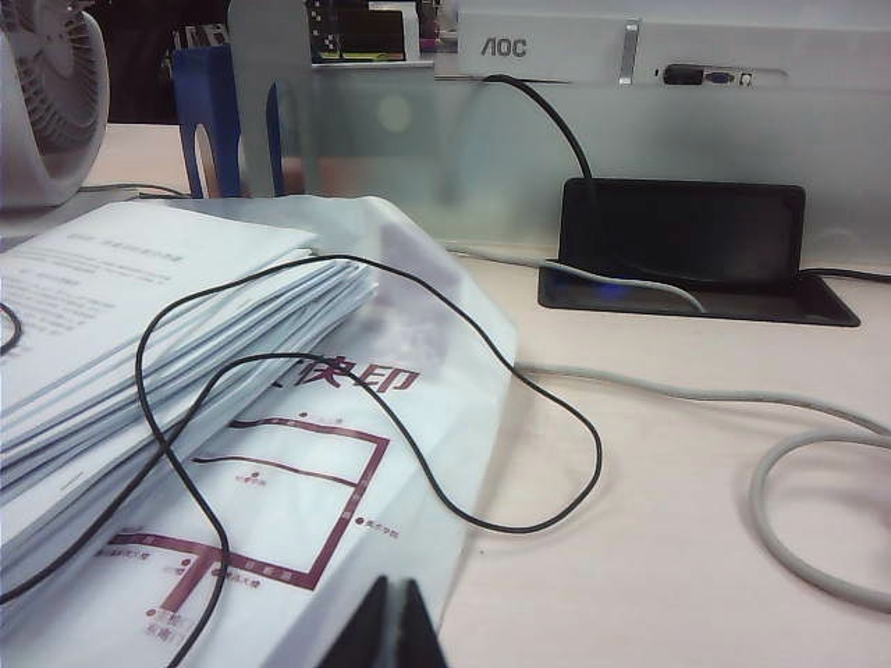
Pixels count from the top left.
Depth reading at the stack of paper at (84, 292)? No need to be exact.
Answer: 380 mm
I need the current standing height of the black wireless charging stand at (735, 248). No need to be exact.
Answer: 72 mm
